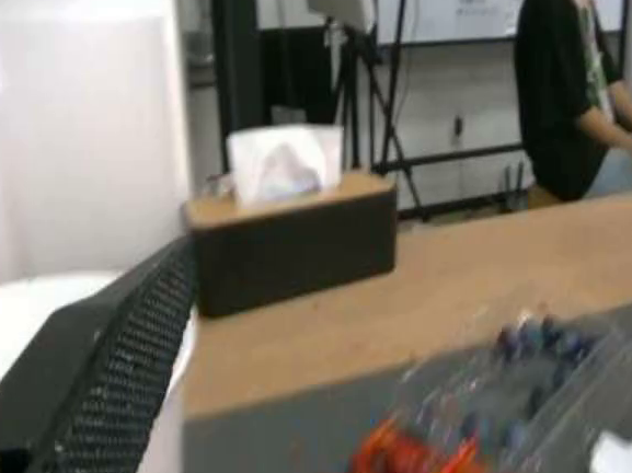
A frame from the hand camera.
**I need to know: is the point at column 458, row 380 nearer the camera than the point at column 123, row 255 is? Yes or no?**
Yes

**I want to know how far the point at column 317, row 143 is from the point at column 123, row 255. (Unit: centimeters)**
23.5

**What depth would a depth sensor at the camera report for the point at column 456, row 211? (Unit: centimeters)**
290.3

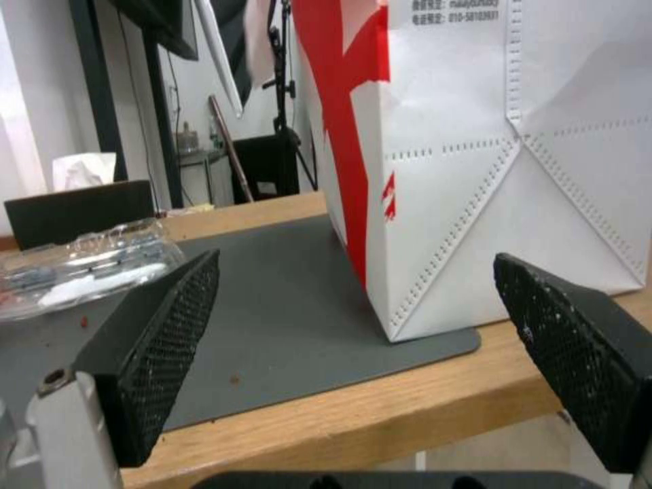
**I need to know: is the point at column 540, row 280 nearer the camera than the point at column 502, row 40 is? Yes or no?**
Yes

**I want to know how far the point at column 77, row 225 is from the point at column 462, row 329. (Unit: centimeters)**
74.1

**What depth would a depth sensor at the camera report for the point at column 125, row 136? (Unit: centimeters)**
96.2

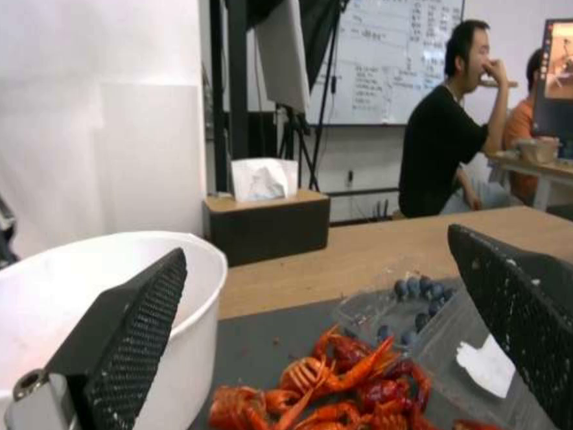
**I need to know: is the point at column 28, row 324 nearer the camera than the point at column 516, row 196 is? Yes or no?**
Yes

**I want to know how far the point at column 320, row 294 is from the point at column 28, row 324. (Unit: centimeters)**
34.6

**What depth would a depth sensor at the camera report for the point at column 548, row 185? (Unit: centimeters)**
134.3

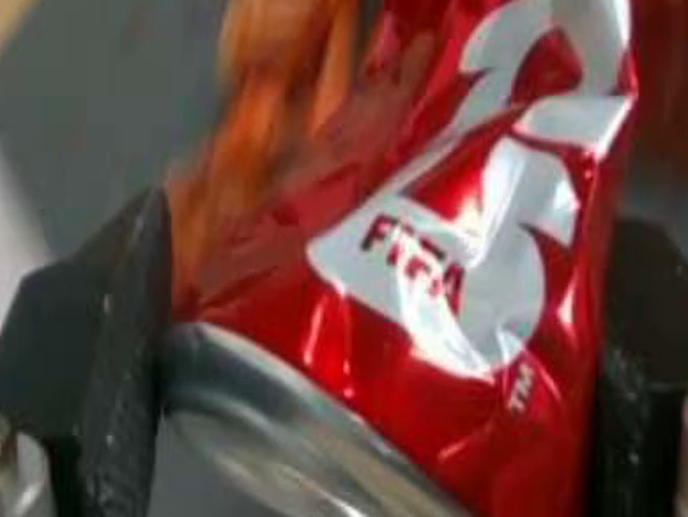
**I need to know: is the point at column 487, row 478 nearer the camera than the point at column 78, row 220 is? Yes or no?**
Yes

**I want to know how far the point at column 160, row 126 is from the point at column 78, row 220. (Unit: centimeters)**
3.5

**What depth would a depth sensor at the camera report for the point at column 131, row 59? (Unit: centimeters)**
30.2

